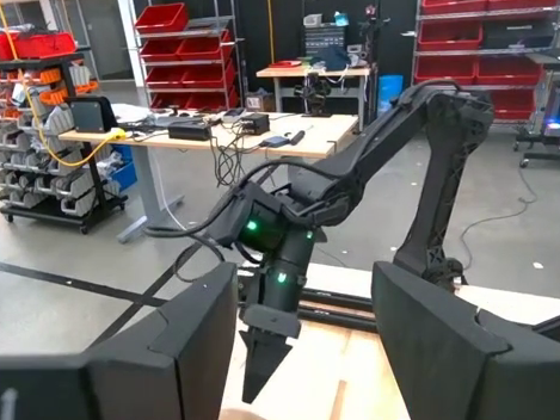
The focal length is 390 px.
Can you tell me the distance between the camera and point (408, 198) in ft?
10.491

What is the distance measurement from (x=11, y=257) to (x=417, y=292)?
3.379 m

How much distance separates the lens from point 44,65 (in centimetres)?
250.2

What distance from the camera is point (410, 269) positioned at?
0.643 m

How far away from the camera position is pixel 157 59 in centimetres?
522.9

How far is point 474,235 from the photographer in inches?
105.55

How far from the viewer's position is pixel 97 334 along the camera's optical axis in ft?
6.685

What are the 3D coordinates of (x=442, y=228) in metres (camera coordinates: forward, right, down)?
(0.608, 0.254, 0.029)

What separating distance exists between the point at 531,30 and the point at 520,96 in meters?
0.600

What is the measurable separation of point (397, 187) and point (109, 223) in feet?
8.108

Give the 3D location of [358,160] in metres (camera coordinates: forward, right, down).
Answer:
(0.476, 0.096, -0.060)

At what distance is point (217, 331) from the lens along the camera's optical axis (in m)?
0.082

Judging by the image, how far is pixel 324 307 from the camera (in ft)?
2.531

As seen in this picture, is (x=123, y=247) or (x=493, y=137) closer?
(x=123, y=247)

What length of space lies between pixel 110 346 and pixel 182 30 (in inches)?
222.66

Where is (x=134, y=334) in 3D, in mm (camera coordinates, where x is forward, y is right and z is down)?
(64, -25, 21)

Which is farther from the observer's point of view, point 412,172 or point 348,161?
point 412,172

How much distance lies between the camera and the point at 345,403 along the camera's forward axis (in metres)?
0.587

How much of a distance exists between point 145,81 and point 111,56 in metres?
0.866

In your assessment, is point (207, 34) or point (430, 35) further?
point (207, 34)

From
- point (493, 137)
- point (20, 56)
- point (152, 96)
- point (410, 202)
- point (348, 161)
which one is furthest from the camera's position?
point (152, 96)

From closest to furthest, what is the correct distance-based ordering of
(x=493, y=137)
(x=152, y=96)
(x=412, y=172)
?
(x=412, y=172), (x=493, y=137), (x=152, y=96)

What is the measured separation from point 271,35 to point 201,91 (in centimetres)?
114.9
